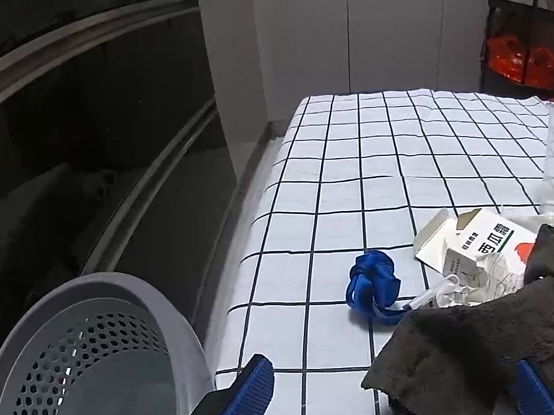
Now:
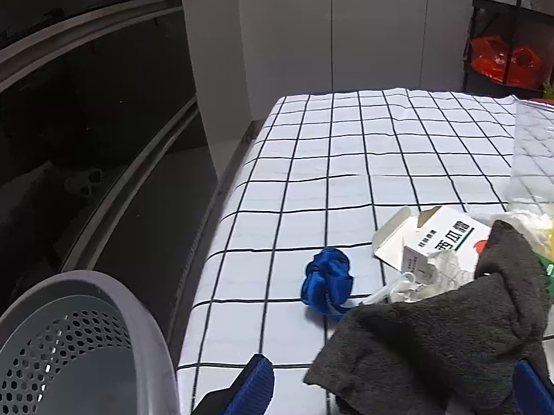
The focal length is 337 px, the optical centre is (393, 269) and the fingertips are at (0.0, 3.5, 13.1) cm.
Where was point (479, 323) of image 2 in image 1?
[535, 325]
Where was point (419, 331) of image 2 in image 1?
[478, 334]
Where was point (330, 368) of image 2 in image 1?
[391, 371]
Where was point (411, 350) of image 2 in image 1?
[467, 352]
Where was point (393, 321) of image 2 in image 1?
[453, 324]
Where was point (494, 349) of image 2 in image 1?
[548, 349]
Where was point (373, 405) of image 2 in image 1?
[428, 407]
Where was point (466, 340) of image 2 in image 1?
[522, 341]
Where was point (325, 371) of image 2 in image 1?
[385, 375]
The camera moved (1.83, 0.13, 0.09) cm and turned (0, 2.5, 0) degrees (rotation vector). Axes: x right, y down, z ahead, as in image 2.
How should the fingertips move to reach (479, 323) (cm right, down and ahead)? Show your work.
In image 1: (535, 325)
Lens distortion: too large to triangulate
Estimated depth ≈ 12.9 cm
Right of the camera ≈ 3.4 cm
Down from the camera ≈ 2.2 cm
From the fingertips = (right, down, depth) - fingertips = (3.4, 2.2, 12.9) - (0.0, 3.5, 13.1) = (3.4, -1.3, -0.2) cm
Between the fingers? maybe
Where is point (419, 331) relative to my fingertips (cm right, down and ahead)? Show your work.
In image 1: (478, 334)
Lens distortion: small
Corrected for the turn = (478, 334) rotated by (0, -2.5, 0) degrees = (463, 333)
Parallax in x = 463 - 419 = 44 px
Pixels from centre = 463 - 393 = 70 px
Depth = (focal length × move right - pixels from centre × move ahead) / parallax = (337 × 1.83 - 70 × 0.09) / 44 = (616.71 - 6.3) / 44 = 610.41 / 44 = 13.9 cm
Right of the camera = (x - centre x) × depth / focal length = (419 - 393) × 13.9 / 337 = 1.1 cm
Down from the camera = (y - centre y) × depth / focal length = (331 - 269) × 13.9 / 337 = 2.6 cm
From the fingertips = (right, down, depth) - fingertips = (1.1, 2.6, 13.9) - (0.0, 3.5, 13.1) = (1.1, -0.9, 0.8) cm
Between the fingers? maybe
